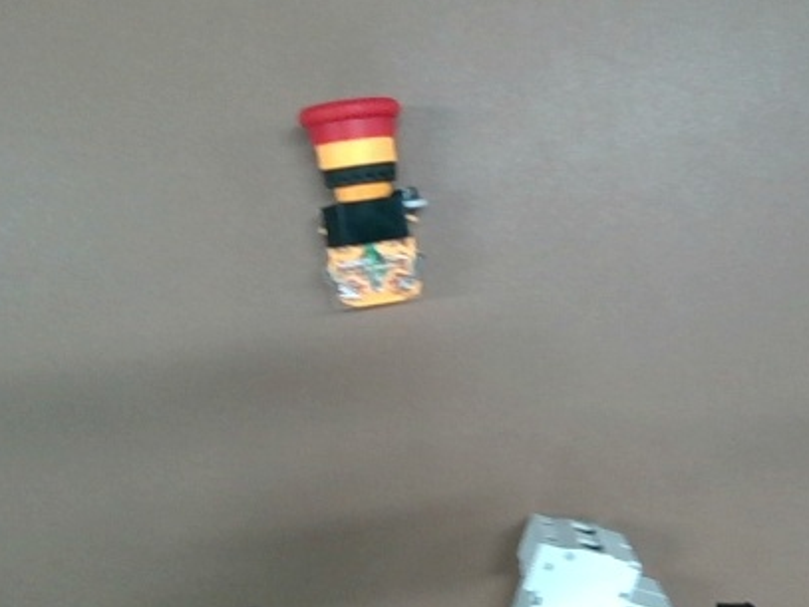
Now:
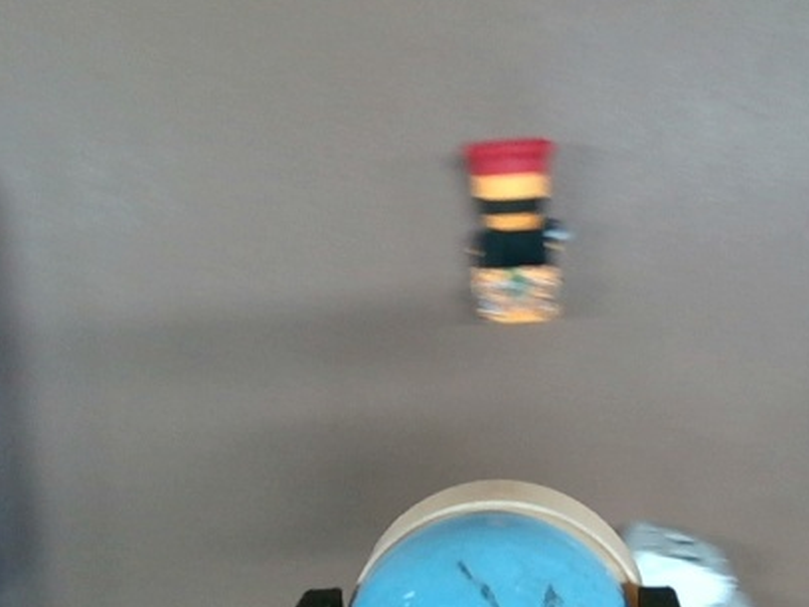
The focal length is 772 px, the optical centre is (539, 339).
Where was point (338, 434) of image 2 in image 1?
[186, 453]
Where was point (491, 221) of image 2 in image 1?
[339, 194]
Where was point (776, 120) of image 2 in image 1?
[640, 68]
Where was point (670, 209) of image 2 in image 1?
[537, 171]
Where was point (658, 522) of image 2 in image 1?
[556, 512]
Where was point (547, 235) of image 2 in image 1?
[404, 206]
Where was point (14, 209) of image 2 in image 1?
out of view
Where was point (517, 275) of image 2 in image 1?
[373, 252]
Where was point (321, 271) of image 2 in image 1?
[147, 267]
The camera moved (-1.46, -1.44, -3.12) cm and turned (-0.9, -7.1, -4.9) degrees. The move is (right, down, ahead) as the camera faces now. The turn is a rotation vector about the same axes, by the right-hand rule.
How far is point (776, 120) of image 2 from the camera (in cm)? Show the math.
Match in image 1: (640, 68)
Lens distortion: small
Without the rotation = (640, 68) rotated by (0.9, 7.1, 4.9) degrees = (765, 61)
Shift in y = 61 − 120 = -59 px
Pixels from centre = 61 − 339 = -278 px
Depth = (focal length × move down − pixels from centre × move ahead) / shift = (772 × (-1.44) − (-278) × (-3.12)) / (-59) = (-1111.68 − 867.36) / (-59) = -1979.04 / (-59) = 33.5 cm
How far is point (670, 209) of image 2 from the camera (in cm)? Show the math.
Match in image 1: (537, 171)
Lens distortion: small
Without the rotation = (537, 171) rotated by (0.9, 7.1, 4.9) degrees = (648, 161)
Shift in y = 161 − 209 = -48 px
Pixels from centre = 161 − 339 = -178 px
Depth = (focal length × move down − pixels from centre × move ahead) / shift = (772 × (-1.44) − (-178) × (-3.12)) / (-48) = (-1111.68 − 555.36) / (-48) = -1667.04 / (-48) = 34.7 cm
